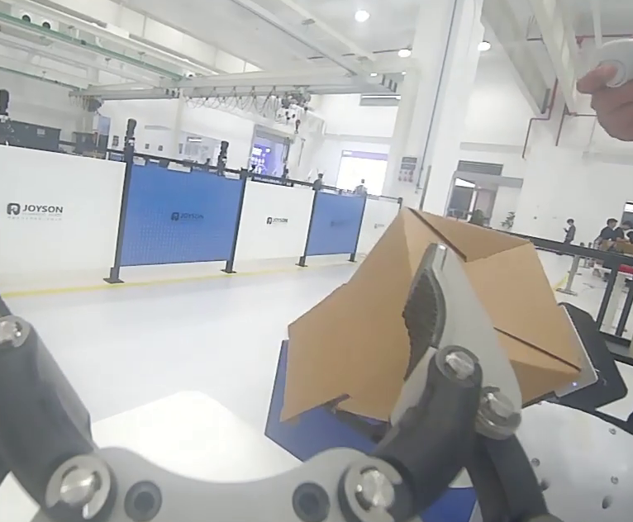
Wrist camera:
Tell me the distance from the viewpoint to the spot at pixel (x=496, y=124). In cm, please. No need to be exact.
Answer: 794 centimetres
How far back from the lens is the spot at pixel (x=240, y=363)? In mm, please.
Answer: 2486 millimetres
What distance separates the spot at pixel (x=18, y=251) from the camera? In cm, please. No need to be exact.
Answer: 263 centimetres
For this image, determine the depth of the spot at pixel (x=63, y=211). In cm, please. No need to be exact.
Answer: 281 centimetres
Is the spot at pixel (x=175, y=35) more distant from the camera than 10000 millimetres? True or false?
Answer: false
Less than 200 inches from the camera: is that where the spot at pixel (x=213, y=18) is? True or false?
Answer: false
